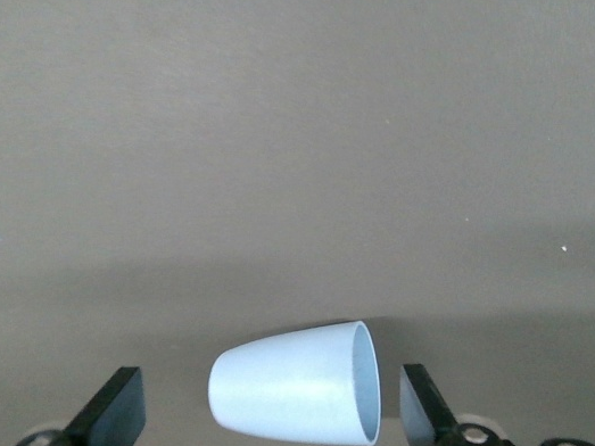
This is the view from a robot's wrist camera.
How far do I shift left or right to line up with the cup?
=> right by 0.5 in
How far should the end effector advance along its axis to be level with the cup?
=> about 3.9 in
